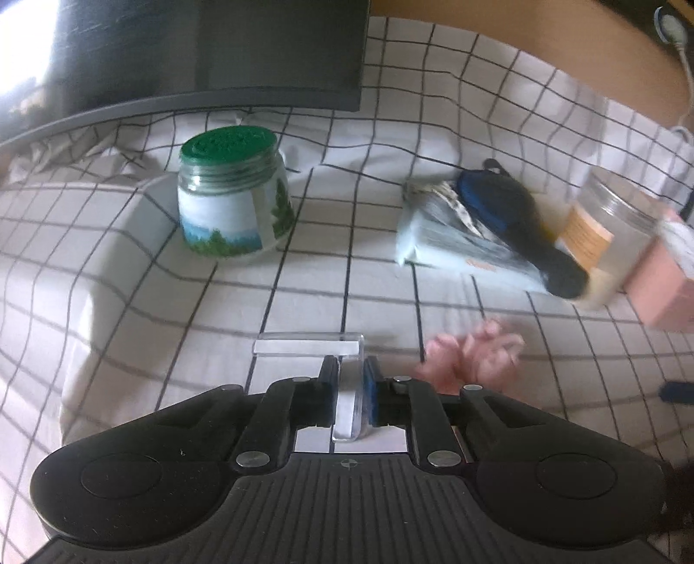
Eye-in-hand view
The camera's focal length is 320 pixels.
Q1. What's the distance from my viewpoint to pixel x=220, y=300 (cm)? Answer in a sentence.
A1. The distance between the lens and pixel x=220, y=300 is 20.8 cm.

Q2. Locate a green-lidded jar and estimate the distance from the camera (cm). Write "n/a" for anything that's not in the picture.
A2. x=231, y=195, 18.6 cm

